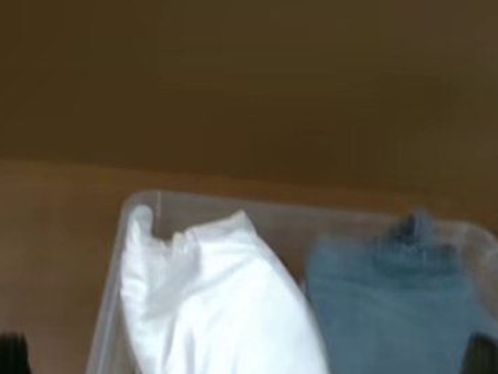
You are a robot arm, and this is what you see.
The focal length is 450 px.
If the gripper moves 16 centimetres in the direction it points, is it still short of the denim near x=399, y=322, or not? yes
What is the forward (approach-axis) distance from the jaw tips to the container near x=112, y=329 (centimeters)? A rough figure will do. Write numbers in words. nineteen centimetres
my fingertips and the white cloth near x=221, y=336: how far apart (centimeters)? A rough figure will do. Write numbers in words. twenty-six centimetres
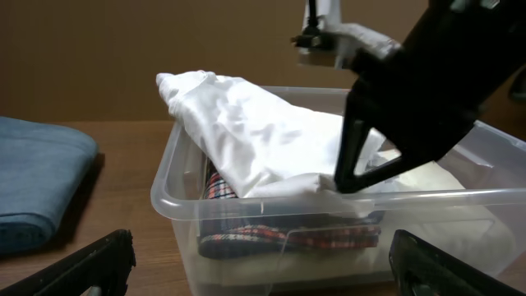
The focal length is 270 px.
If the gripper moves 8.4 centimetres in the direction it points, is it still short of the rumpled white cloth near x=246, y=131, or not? yes
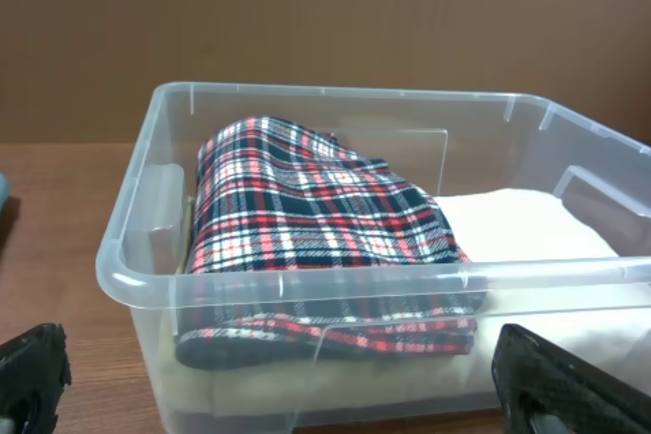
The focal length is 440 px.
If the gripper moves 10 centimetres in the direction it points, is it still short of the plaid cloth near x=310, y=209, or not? yes
